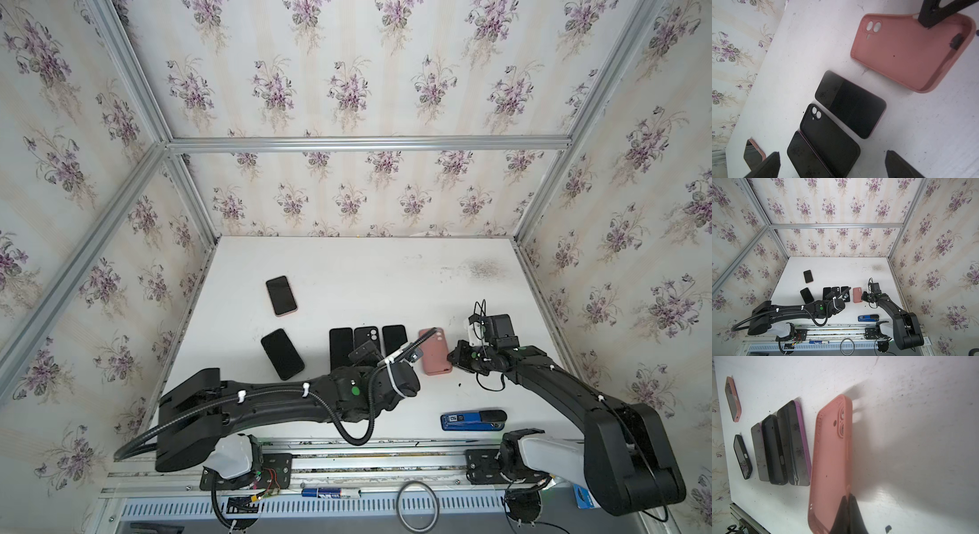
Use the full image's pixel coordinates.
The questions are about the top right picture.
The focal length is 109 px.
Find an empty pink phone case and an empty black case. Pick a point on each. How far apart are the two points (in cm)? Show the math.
Empty pink phone case: at (906, 50), depth ≈ 15.6 cm
Empty black case: at (829, 142), depth ≈ 22.3 cm
Difference in the image plane ≈ 18.8 cm
Depth difference = 22.3 − 15.6 = 6.7 cm
Total distance = √(difference in the image plane² + depth difference²) = √(18.8² + 6.7²) = 20.0 cm
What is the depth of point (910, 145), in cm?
15.2
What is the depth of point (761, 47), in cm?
51.0
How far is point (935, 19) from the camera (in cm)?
12.1
